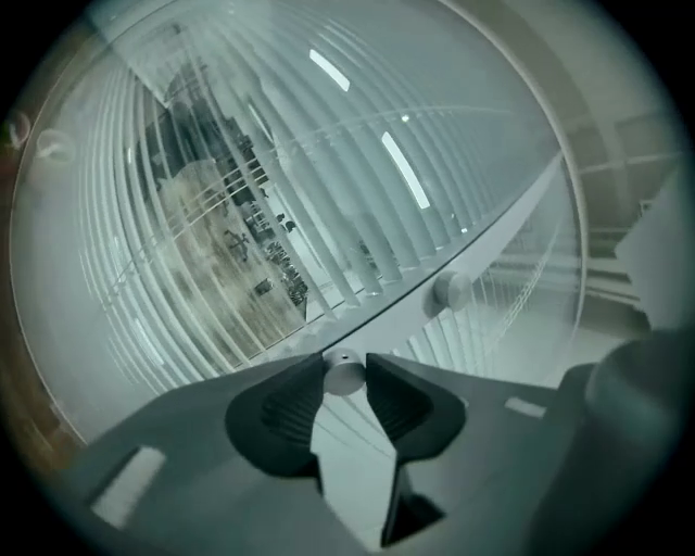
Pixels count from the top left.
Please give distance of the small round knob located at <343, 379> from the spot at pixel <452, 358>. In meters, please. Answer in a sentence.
The 3D distance between the small round knob located at <343, 379> and the spot at pixel <452, 358> comes to 0.166 m.
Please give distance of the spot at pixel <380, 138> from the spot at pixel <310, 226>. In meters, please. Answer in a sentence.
The 3D distance between the spot at pixel <380, 138> and the spot at pixel <310, 226> comes to 0.106 m.
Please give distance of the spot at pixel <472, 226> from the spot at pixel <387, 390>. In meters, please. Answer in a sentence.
The 3D distance between the spot at pixel <472, 226> and the spot at pixel <387, 390> comes to 0.182 m.
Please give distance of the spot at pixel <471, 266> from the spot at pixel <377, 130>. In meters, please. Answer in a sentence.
The 3D distance between the spot at pixel <471, 266> and the spot at pixel <377, 130> comes to 0.152 m.
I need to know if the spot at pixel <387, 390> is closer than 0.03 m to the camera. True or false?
False
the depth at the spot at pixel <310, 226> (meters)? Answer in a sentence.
The distance from the camera to the spot at pixel <310, 226> comes out to 0.127 m.
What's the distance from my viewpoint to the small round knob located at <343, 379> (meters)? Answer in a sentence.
Measured from the camera, the small round knob located at <343, 379> is 0.095 m away.
